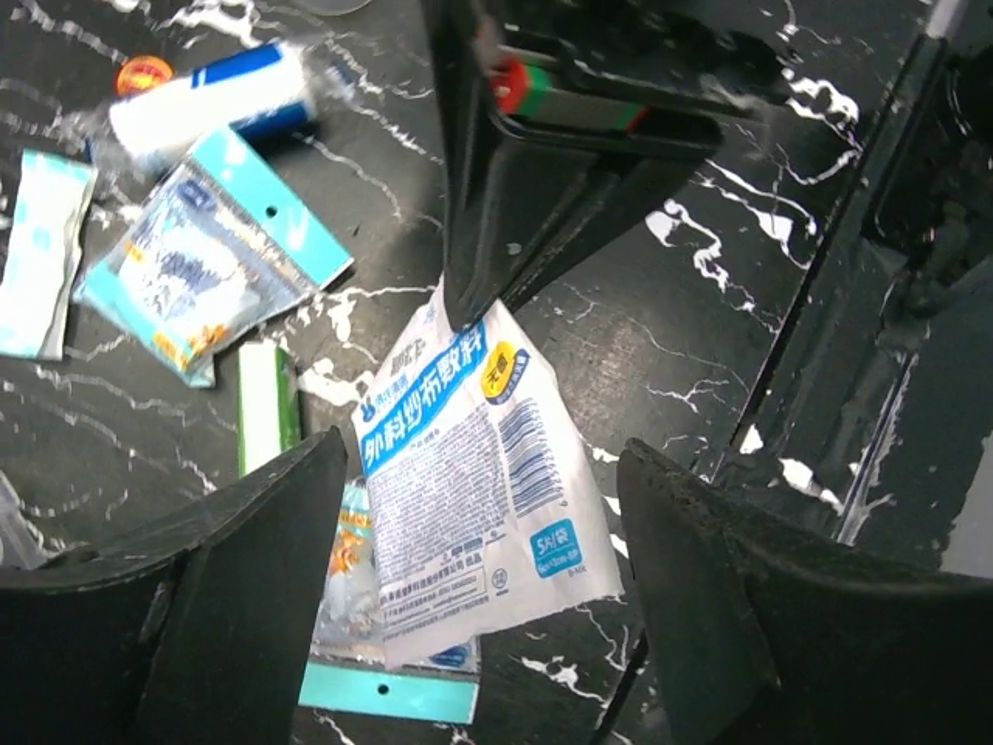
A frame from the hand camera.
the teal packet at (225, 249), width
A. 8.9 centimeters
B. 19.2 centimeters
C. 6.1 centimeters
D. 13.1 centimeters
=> A
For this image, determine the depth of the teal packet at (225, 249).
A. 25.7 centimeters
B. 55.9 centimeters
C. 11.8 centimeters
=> A
